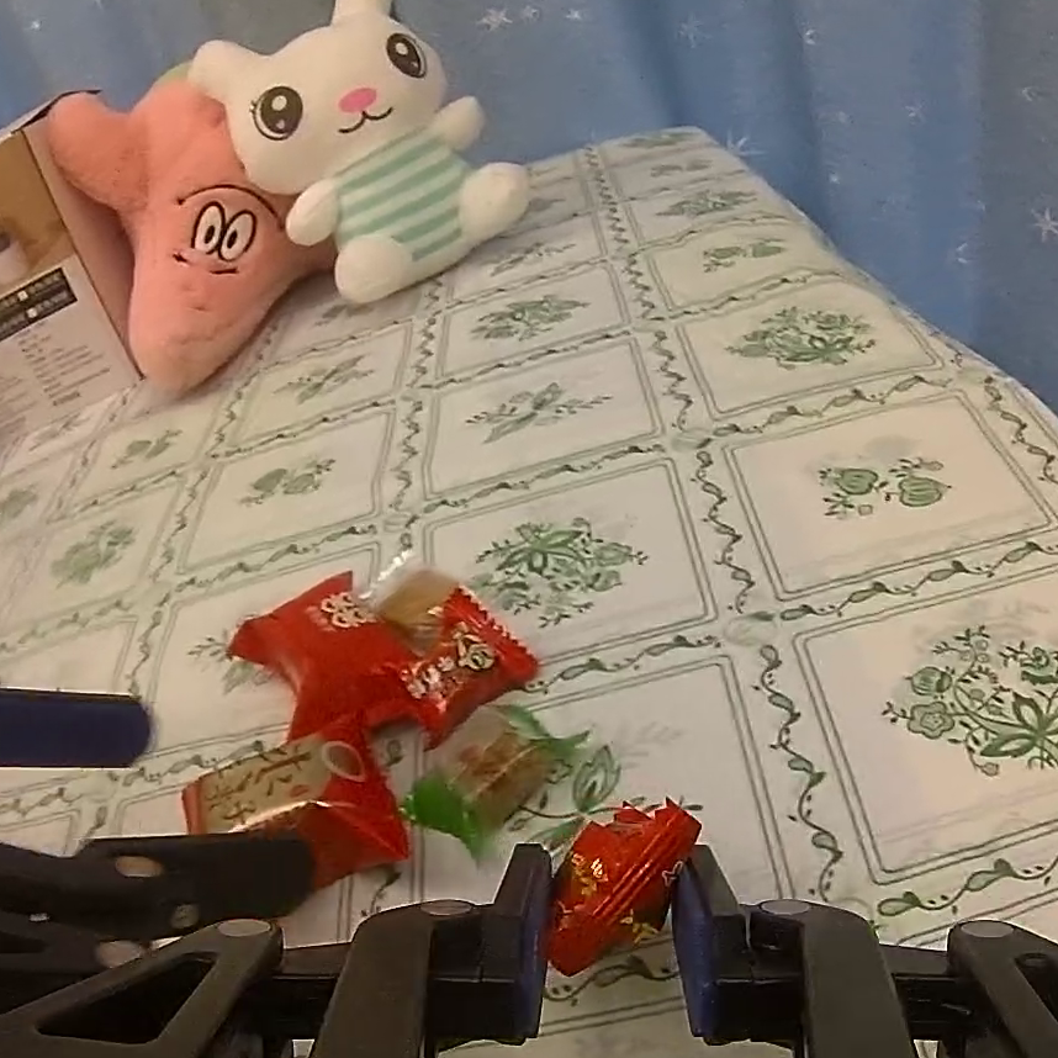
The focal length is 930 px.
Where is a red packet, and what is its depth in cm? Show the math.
Location: (615, 882)
Edge pixels: (580, 972), (647, 812)
Size in the image = √((647 - 580)² + (972 - 812)²) = 173 px
Physical size ≈ 2.7 cm
Distance from the camera = focal length × physical size / size in the image = 930 × 2.7 / 173 = 14.5 cm
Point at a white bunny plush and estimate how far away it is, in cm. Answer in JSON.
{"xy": [342, 120], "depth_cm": 40.0}
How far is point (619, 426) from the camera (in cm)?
31.7
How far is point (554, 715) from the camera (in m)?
0.24
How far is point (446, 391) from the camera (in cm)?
36.6
